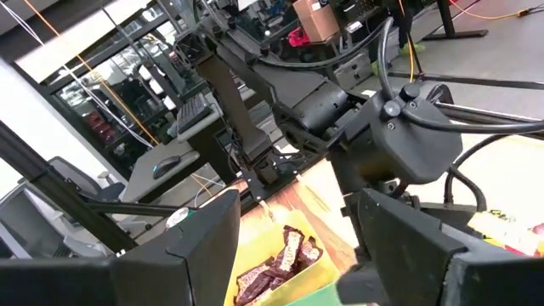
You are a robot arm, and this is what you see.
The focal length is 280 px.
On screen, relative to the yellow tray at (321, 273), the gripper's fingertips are higher.
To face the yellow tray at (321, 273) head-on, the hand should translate 5.1 centimetres right and 23.4 centimetres down.
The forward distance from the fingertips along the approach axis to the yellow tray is 20.1 centimetres.
